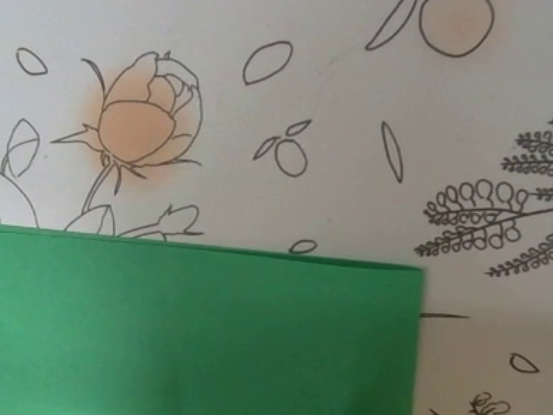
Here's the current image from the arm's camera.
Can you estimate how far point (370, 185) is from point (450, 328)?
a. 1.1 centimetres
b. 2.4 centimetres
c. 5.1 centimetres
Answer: b
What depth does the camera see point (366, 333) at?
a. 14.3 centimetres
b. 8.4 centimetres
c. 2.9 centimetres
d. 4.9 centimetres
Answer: b
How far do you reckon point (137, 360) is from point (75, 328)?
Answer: 1.3 centimetres
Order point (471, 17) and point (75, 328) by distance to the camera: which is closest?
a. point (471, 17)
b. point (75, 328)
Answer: a
